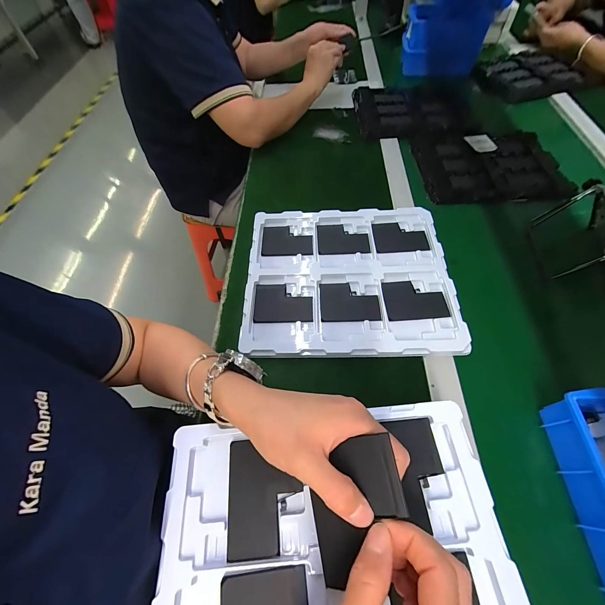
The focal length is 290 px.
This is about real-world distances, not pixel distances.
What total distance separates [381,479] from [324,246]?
0.384m

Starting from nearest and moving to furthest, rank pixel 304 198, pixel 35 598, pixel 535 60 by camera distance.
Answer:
pixel 35 598
pixel 304 198
pixel 535 60

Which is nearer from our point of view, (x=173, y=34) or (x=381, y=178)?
(x=173, y=34)

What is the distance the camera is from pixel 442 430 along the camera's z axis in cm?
28.1

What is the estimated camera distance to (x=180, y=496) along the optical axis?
0.852ft

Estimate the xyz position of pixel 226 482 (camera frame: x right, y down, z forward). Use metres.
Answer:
(-0.071, 0.168, 0.271)

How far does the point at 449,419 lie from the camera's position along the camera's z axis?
28.2 centimetres

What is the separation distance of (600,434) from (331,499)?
0.365 m

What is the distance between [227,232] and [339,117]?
0.468m

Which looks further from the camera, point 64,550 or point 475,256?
point 475,256

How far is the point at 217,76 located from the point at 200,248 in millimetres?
610

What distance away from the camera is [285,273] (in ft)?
1.553

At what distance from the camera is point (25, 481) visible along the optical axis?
168 millimetres

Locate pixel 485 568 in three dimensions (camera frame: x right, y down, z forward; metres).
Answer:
(0.144, 0.209, 0.228)

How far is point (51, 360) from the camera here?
213 mm

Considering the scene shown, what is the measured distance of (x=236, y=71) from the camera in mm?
543

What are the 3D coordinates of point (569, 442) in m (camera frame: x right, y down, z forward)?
(0.285, 0.149, 0.310)

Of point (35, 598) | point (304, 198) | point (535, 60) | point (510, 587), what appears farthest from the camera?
point (535, 60)

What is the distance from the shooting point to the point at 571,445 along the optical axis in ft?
1.009

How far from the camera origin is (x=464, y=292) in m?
0.574

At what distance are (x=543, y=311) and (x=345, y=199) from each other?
0.463m

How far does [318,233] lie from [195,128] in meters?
0.410

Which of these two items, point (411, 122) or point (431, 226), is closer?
point (431, 226)
